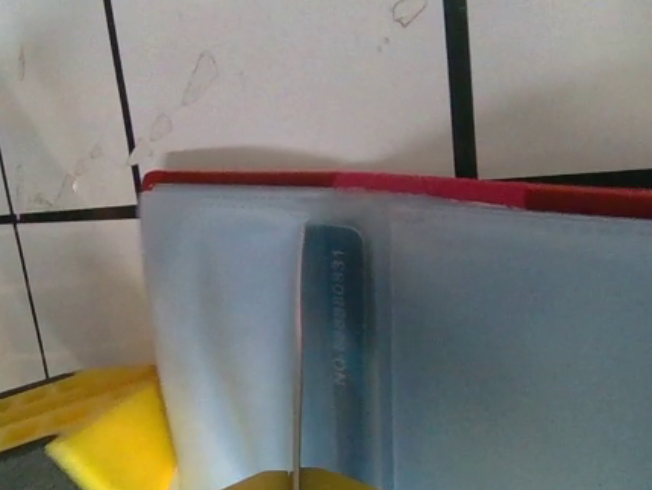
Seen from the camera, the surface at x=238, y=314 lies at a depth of 12.3cm.
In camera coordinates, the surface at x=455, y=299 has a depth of 9.2cm.
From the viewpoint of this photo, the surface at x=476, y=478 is 9.5cm away.
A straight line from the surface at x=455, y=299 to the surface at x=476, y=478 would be 2.9cm long.
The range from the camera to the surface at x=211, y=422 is 13.7cm.
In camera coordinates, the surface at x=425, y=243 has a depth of 9.4cm.
